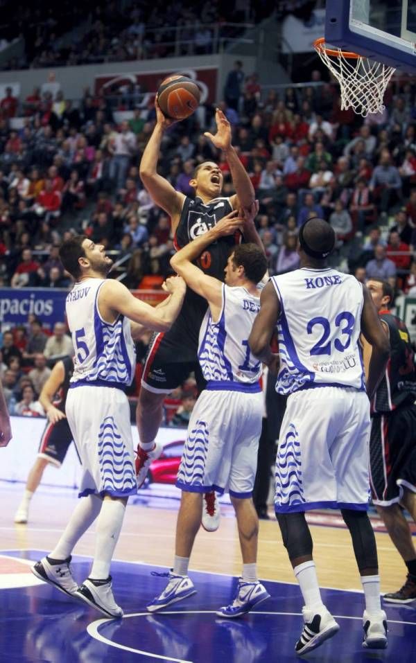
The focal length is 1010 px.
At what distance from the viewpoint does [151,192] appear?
677 cm

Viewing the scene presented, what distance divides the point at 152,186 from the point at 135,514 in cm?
552

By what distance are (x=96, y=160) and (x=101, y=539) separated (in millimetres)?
16188

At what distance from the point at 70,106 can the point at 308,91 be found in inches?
256

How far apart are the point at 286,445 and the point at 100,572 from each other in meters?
1.36

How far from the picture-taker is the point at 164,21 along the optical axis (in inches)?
958

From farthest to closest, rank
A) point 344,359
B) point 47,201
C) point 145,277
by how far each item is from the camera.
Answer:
point 47,201
point 145,277
point 344,359

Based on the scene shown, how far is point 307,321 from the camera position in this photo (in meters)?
5.38

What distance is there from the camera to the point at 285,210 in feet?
56.1

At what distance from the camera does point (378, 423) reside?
7047 mm

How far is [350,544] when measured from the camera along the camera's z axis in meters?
9.83

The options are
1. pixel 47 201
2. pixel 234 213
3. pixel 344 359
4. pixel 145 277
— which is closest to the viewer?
pixel 344 359

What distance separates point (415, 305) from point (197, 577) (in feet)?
23.5

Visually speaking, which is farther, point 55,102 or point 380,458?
point 55,102

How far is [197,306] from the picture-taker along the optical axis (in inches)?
266

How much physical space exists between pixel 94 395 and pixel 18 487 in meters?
7.85

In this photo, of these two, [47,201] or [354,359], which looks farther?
[47,201]

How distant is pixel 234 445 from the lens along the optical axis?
6281 mm

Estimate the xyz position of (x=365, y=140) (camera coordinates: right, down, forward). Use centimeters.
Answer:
(270, -327, 1739)

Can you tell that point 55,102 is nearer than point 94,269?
No

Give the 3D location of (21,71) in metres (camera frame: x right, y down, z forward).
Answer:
(-4.79, -6.67, 26.00)

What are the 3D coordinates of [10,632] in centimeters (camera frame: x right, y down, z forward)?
(-103, 158, 532)

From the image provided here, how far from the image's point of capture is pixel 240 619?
6.00m
